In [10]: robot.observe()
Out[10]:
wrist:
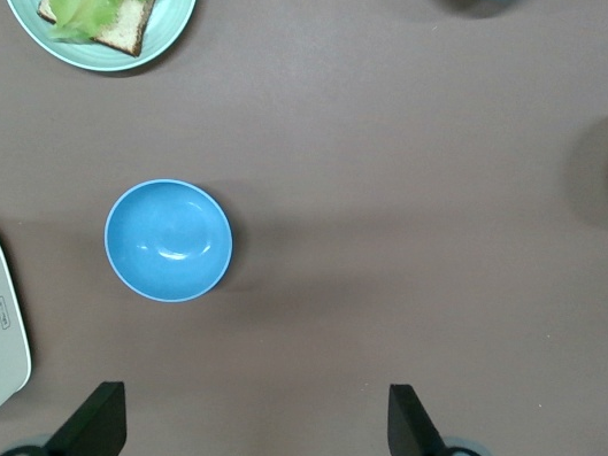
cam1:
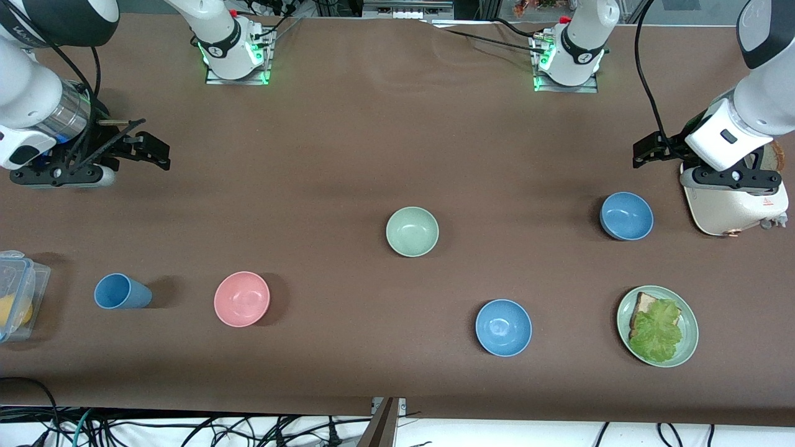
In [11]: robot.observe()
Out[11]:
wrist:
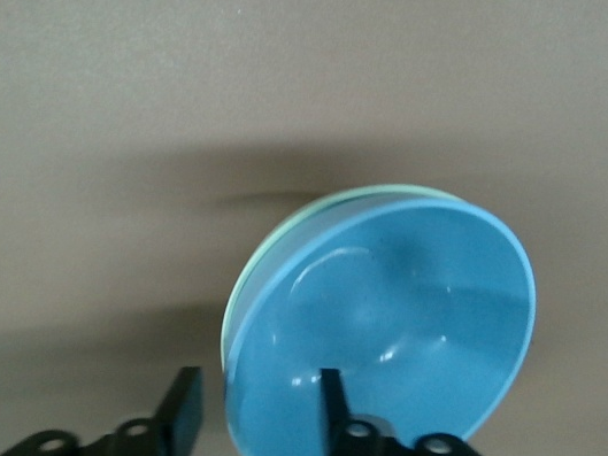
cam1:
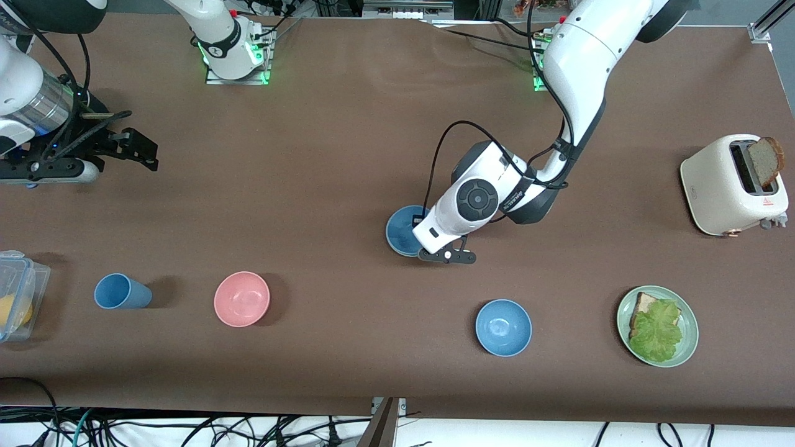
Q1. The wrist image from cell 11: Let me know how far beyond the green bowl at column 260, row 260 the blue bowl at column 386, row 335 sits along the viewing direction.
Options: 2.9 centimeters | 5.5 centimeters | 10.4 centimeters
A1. 5.5 centimeters

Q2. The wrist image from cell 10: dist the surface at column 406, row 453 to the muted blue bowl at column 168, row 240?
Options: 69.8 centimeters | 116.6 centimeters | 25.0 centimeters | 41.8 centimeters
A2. 41.8 centimeters

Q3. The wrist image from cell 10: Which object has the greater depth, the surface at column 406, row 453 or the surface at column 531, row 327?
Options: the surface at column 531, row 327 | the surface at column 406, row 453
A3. the surface at column 531, row 327

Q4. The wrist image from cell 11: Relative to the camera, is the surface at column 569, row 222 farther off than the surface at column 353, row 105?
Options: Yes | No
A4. Yes

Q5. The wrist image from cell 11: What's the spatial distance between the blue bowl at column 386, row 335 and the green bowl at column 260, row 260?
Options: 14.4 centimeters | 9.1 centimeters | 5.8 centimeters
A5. 9.1 centimeters

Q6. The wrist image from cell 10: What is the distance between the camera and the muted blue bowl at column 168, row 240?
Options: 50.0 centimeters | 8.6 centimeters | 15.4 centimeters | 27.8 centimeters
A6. 50.0 centimeters

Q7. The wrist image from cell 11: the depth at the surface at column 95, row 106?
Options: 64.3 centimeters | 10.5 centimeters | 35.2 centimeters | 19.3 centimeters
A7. 19.3 centimeters

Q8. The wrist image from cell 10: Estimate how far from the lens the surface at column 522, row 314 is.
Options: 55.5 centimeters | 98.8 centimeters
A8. 55.5 centimeters

